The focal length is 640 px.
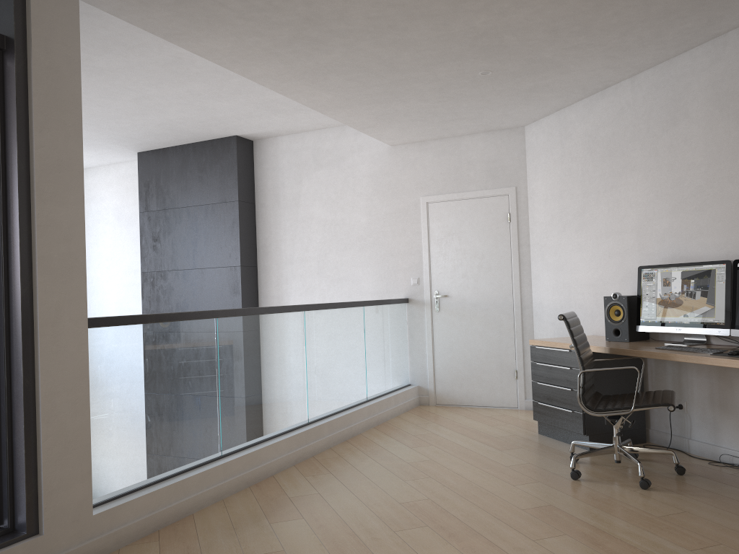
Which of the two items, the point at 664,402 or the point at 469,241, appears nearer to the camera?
the point at 664,402

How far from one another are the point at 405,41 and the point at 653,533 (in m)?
3.01

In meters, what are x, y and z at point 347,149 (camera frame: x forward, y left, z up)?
(6.94, 0.24, 1.38)

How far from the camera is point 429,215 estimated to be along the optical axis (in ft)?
21.4

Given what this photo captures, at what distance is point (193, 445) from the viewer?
3.67 metres

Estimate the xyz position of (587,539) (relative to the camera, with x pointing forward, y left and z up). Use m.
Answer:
(2.93, -1.00, -1.20)

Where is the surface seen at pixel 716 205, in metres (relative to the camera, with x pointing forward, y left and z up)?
(4.09, -2.22, 0.46)

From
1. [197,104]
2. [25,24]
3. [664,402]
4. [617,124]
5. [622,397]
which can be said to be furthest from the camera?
[197,104]

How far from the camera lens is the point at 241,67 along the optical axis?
4.26 metres

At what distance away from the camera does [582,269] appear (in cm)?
537

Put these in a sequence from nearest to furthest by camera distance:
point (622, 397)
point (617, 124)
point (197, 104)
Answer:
point (622, 397), point (617, 124), point (197, 104)

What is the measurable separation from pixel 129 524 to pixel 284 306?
6.03 ft

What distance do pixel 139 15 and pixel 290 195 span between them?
3.87 m

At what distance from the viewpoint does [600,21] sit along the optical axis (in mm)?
3732

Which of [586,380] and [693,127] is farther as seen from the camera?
[693,127]

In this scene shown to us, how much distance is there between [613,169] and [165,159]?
5131 millimetres

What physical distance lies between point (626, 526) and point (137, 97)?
510cm

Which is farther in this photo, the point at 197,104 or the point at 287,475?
the point at 197,104

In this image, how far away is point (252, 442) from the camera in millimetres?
4175

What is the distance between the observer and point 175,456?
354 centimetres

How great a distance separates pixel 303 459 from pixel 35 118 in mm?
2815

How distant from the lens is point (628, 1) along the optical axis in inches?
137

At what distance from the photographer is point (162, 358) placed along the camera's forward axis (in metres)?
3.48
